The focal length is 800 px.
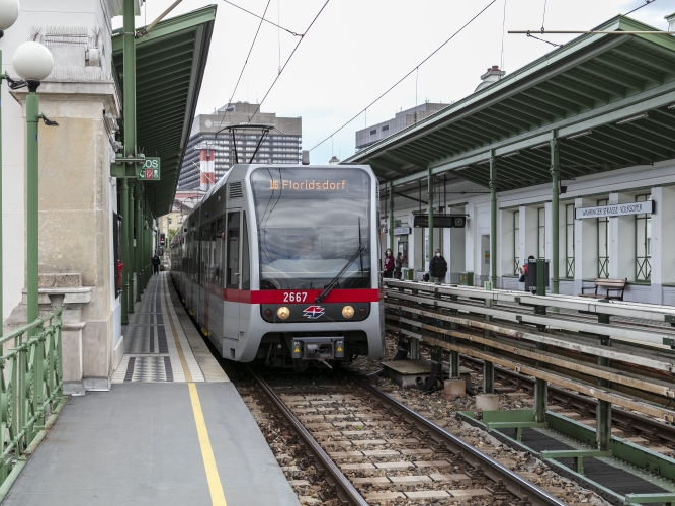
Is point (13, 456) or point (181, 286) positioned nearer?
point (13, 456)

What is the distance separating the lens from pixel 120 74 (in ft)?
58.4

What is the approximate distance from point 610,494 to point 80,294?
5.82 meters

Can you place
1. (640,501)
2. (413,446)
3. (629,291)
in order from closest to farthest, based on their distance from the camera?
(640,501)
(413,446)
(629,291)

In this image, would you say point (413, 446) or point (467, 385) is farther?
point (467, 385)

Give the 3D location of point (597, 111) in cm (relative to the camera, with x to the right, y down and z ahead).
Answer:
(607, -329, 1880)

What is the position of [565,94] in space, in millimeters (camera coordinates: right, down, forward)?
(5223, -3634, 18476)

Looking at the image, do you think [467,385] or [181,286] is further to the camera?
[181,286]

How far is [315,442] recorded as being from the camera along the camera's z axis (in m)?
7.90

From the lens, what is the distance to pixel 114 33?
14633 millimetres

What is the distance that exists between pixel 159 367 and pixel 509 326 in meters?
5.03

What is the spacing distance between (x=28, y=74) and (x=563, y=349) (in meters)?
6.09

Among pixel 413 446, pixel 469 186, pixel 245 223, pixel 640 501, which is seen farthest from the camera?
pixel 469 186

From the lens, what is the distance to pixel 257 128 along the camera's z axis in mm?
17256

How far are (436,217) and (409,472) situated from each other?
73.2 ft

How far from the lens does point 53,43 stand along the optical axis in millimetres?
9526

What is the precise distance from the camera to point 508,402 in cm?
1100

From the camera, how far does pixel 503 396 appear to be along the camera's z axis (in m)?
11.4

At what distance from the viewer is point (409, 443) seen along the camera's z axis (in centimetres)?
843

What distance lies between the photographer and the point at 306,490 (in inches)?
265

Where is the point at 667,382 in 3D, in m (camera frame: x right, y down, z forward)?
(2.76, 1.08, 6.76)

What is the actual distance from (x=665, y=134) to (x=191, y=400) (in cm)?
1564

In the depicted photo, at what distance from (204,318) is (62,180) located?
6174 millimetres
